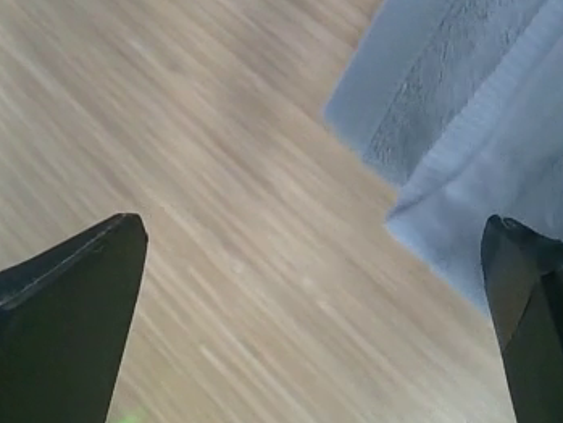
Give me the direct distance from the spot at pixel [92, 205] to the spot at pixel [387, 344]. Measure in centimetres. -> The distance of the spot at pixel [92, 205] from the spot at pixel [387, 344] is about 15.6cm.
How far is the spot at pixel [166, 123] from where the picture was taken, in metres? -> The z-distance from the camera to the spot at pixel [166, 123] is 0.246m.
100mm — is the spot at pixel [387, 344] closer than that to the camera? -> No
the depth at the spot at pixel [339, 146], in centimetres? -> Seen from the camera, the spot at pixel [339, 146] lies at a depth of 19.7cm.
